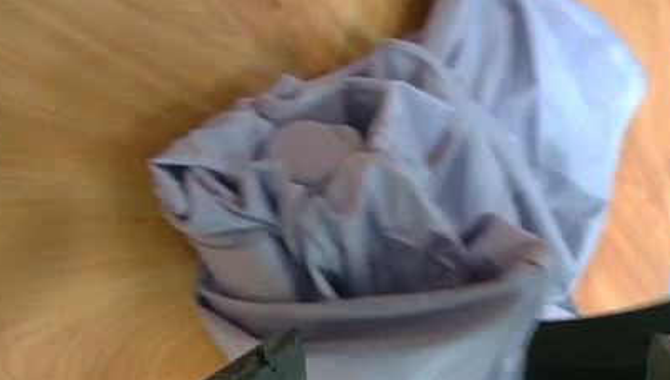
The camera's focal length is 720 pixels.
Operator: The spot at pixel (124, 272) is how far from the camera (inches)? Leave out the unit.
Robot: 7.1
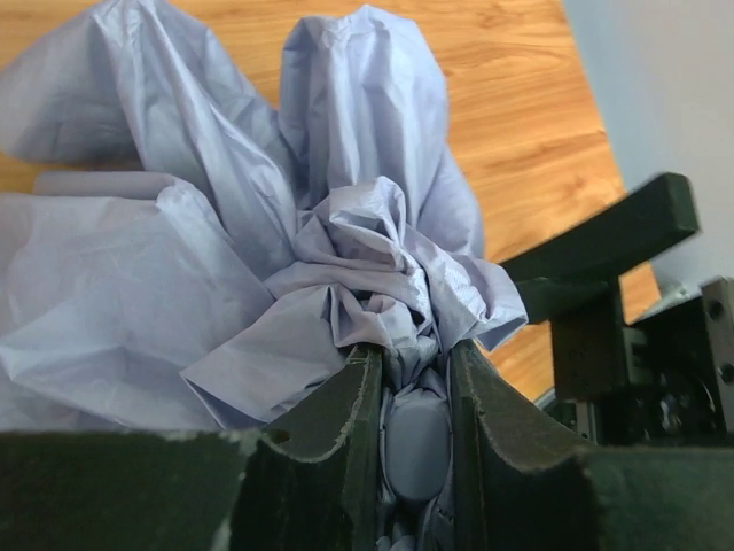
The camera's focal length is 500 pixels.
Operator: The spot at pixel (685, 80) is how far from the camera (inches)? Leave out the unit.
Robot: 24.1
